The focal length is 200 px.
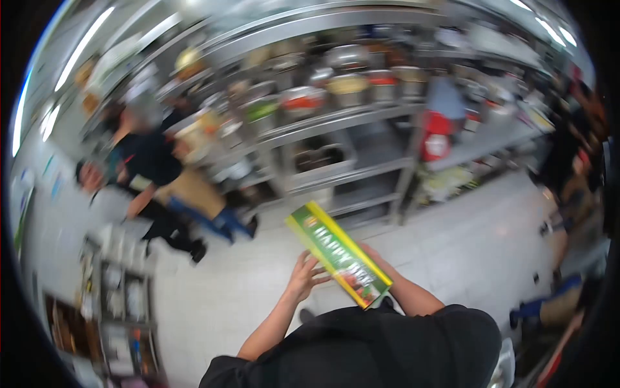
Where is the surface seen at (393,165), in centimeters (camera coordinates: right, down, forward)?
(35.7, -9.7, 83.0)

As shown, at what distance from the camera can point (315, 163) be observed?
0.82 m

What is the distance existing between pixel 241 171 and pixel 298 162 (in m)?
0.71

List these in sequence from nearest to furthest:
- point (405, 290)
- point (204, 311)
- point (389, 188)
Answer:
point (405, 290) < point (389, 188) < point (204, 311)

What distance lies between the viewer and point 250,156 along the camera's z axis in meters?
1.32

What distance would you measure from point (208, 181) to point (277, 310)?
1.08 meters

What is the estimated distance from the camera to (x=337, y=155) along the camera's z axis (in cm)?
81.2

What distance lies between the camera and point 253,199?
5.990ft

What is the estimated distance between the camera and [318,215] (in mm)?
551

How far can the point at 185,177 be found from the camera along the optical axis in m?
1.07

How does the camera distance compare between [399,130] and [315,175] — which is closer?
[315,175]

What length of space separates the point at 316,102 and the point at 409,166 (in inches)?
21.41

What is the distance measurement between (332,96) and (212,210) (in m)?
1.17

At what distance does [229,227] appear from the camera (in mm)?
1736

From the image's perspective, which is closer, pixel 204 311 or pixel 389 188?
pixel 389 188

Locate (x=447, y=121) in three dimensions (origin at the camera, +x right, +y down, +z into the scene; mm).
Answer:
(628, -306, 732)

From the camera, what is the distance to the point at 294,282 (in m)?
0.46

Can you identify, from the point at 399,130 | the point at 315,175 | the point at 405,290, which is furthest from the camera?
the point at 399,130

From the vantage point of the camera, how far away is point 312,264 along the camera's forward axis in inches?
18.42

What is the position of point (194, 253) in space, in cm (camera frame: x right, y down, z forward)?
(-122.7, 68.2, 170.5)

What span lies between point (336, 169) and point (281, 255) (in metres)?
1.27

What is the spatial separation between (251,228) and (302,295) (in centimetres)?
143.9

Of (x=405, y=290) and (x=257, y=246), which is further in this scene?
(x=257, y=246)
